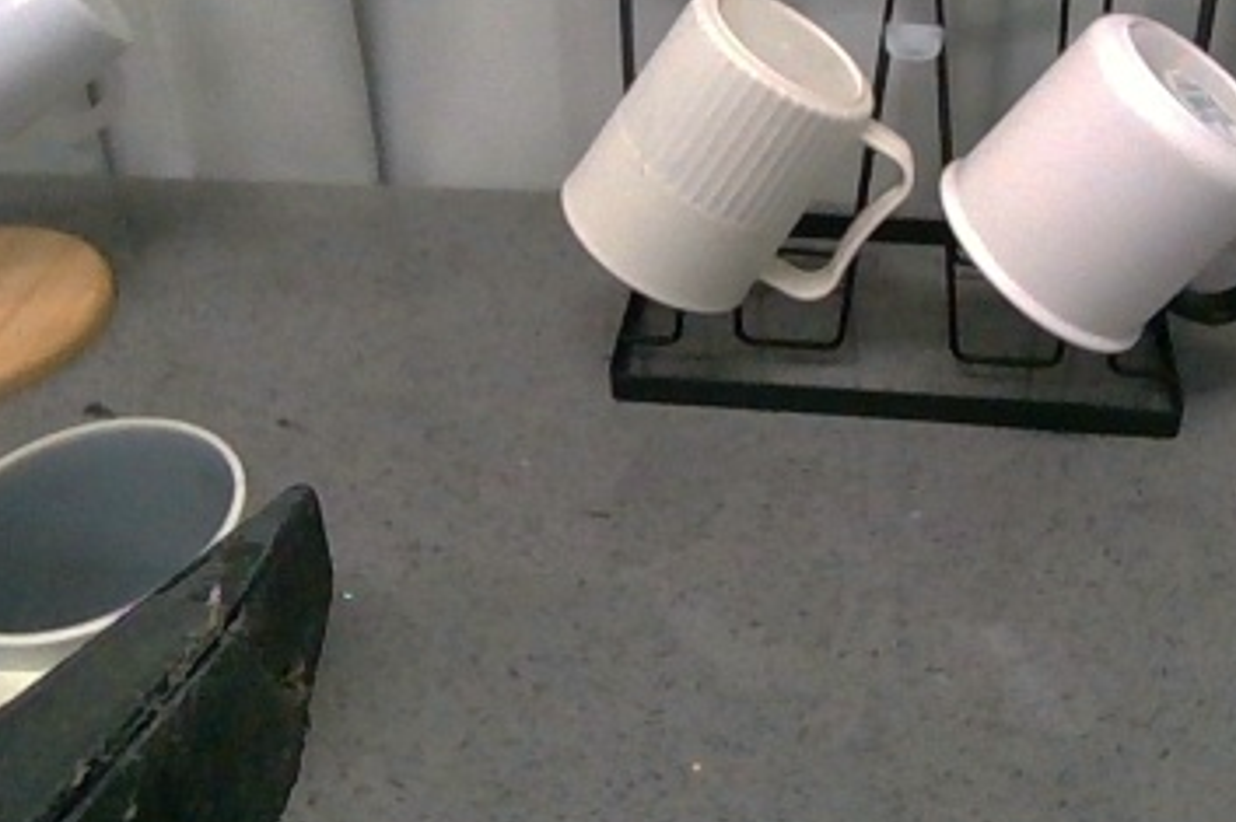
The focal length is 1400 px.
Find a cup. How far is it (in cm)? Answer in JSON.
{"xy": [744, 110], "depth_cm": 46.9}
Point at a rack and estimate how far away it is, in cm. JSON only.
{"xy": [915, 337], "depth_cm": 59.1}
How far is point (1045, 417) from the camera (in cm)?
54.2
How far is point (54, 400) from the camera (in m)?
0.556
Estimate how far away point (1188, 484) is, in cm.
51.7
